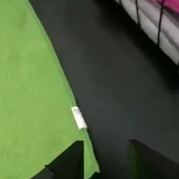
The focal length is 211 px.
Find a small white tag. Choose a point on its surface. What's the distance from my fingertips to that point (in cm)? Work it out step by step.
Where the fingertips would meet: at (105, 148), depth ≈ 10.9 cm
Small white tag: at (79, 117), depth ≈ 20.2 cm
Ahead = object depth − fingertip depth = 20.2 − 10.9 = 9.3 cm
Right of the fingertips ≈ -1.6 cm
Down from the fingertips ≈ -1.4 cm
Distance = √(ahead² + right² + down²) = √(9.3² + (-1.6)² + (-1.4)²) = 9.5 cm
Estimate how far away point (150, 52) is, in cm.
21.7
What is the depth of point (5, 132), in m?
0.212
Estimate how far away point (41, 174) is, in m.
0.068
